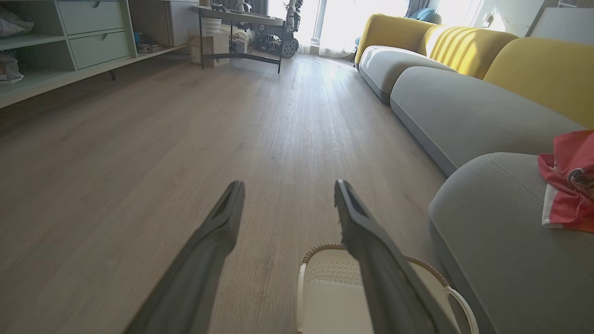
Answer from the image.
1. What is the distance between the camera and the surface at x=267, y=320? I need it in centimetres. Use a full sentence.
Relative to the camera, the surface at x=267, y=320 sits at a depth of 48.7 centimetres.
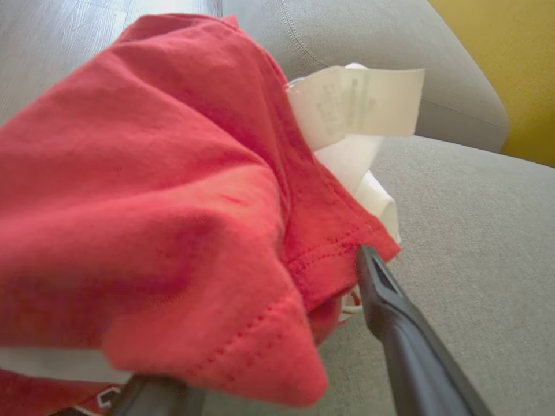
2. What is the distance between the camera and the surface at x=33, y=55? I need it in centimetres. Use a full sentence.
Relative to the camera, the surface at x=33, y=55 sits at a depth of 71.8 centimetres.
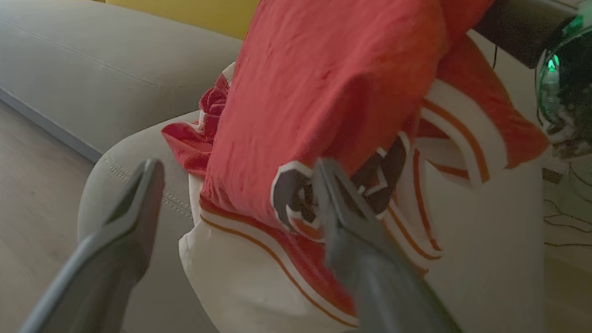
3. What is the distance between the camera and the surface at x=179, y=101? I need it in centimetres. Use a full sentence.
Relative to the camera, the surface at x=179, y=101 sits at a depth of 81.4 centimetres.
